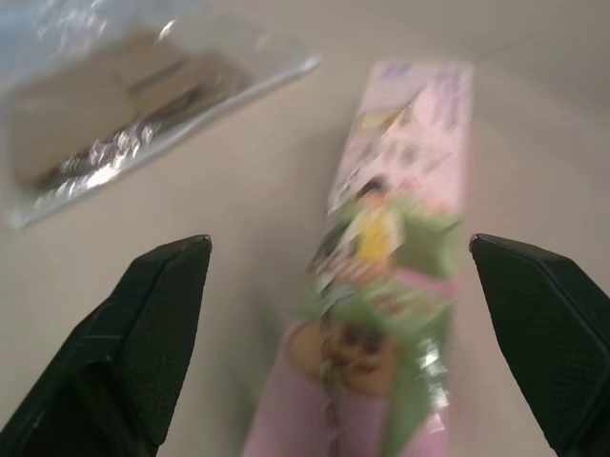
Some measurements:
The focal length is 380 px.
Prompt: What is the distance between the camera and the carton at (381, 285)?
[A] 0.124 m [B] 0.037 m [C] 0.068 m [D] 0.020 m
Response: [A] 0.124 m

Prompt: Tell me how far into the scene pixel (317, 357) sits, measured from the camera.
[A] 0.945 m [B] 0.116 m [C] 0.233 m [D] 0.469 m
Response: [B] 0.116 m

Prompt: What is the distance between pixel (217, 62) and pixel (520, 288), measured point to point?
[A] 0.186 m [B] 0.317 m
Response: [B] 0.317 m

